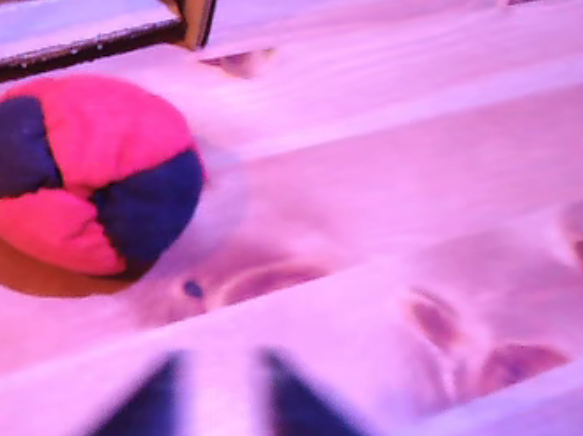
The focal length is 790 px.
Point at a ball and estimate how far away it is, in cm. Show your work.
Location: (83, 168)
Edges: (42, 258), (125, 81)
Apparent size = sqrt((125 - 42)^2 + (258 - 81)^2) = 195 px
Physical size ≈ 5.0 cm
Depth = focal length * physical size / apparent size = 790 * 5.0 / 195 = 20.3 cm
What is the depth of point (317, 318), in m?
0.218
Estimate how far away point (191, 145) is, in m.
0.205
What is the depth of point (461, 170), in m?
0.263
